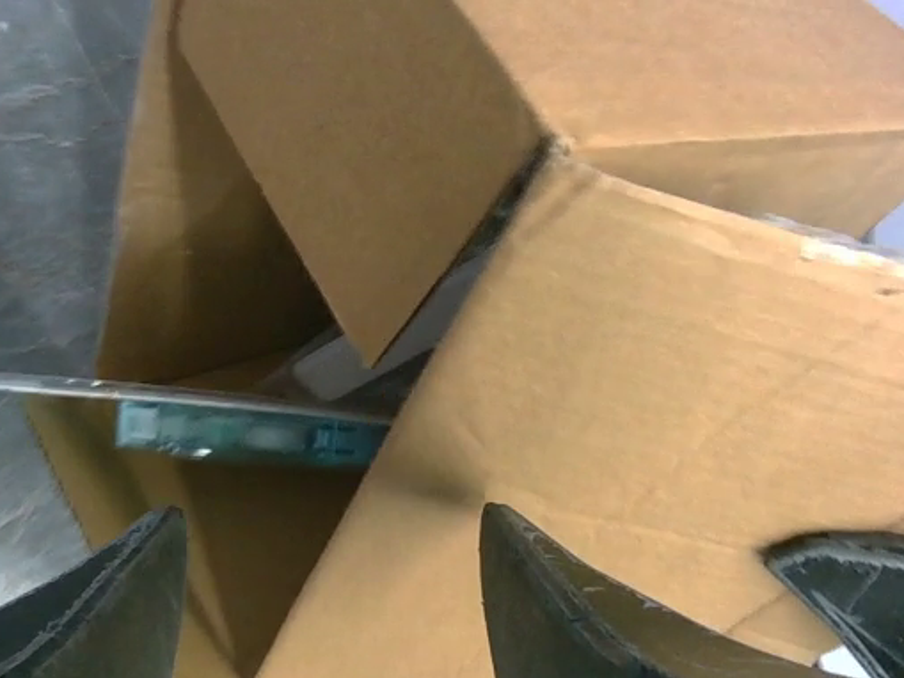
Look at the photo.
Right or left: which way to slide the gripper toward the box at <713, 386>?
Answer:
Right.
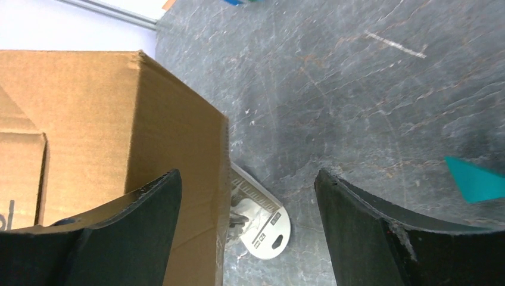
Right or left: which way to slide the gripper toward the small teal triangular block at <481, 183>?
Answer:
Right.
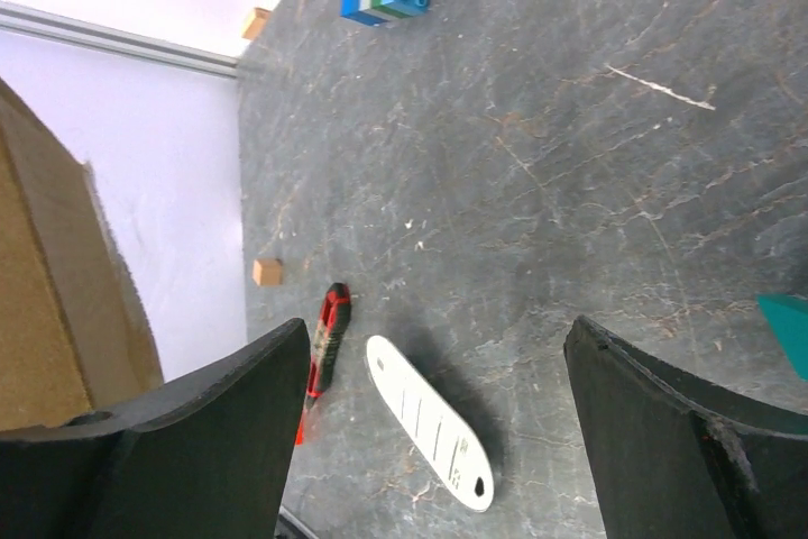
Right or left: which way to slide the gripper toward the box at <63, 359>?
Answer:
Left.
